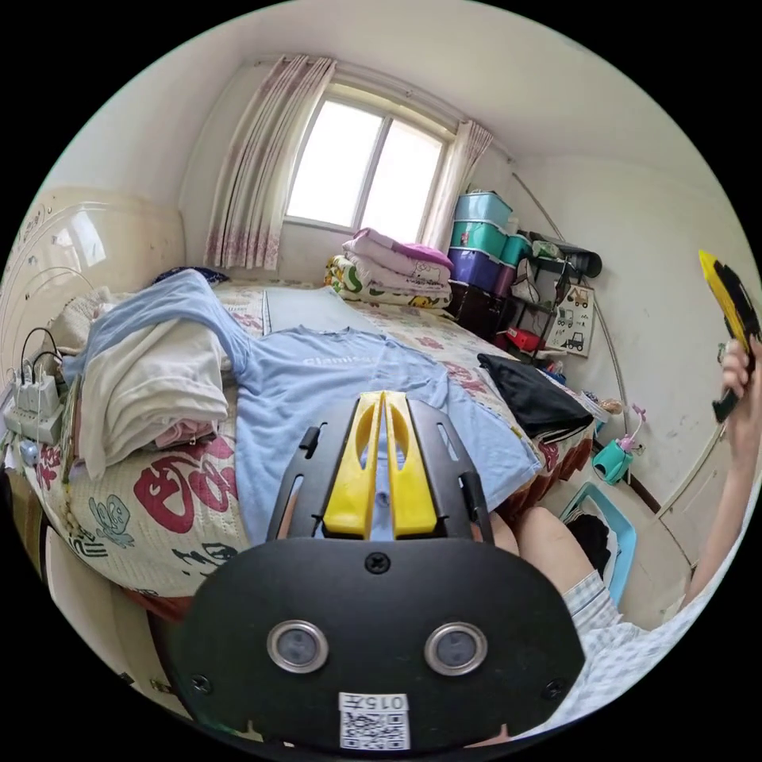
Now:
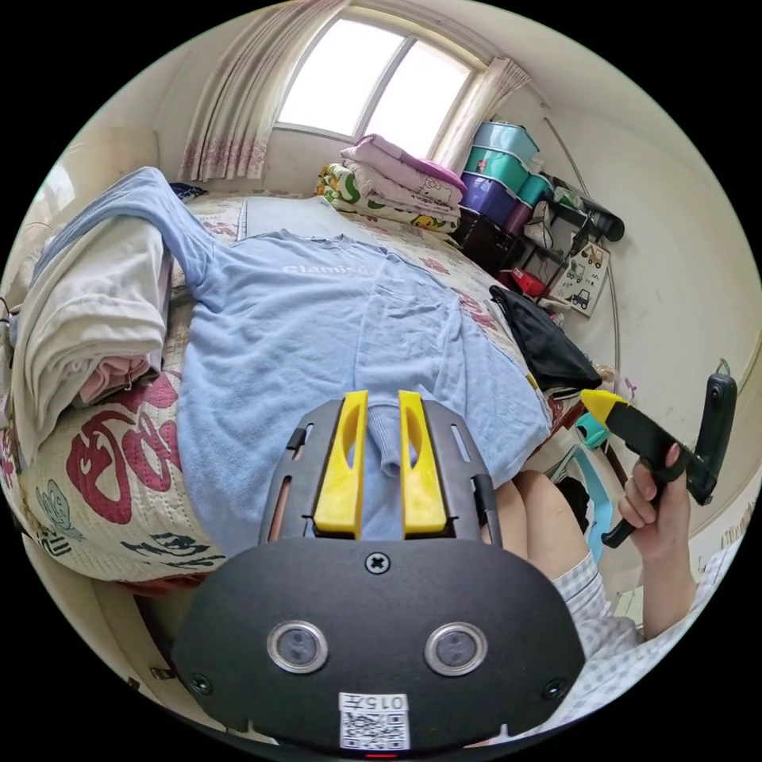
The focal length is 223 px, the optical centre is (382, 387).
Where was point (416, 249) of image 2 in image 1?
[413, 330]
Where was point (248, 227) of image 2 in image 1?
[272, 321]
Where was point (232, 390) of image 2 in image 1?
[274, 449]
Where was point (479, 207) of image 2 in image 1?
[468, 278]
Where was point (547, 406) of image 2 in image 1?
[536, 450]
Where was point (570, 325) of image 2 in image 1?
[570, 369]
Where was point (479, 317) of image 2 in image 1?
[468, 383]
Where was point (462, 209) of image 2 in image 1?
[452, 284]
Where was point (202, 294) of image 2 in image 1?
[244, 381]
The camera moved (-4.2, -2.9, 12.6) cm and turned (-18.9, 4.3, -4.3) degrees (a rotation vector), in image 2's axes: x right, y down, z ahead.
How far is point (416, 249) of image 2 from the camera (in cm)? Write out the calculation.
In image 1: (413, 330)
Lens distortion: too large to triangulate
Depth by eye ≈ 104.8 cm
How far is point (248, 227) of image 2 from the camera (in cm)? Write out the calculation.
In image 1: (272, 321)
Lens distortion: too large to triangulate
Depth by eye ≈ 58.2 cm
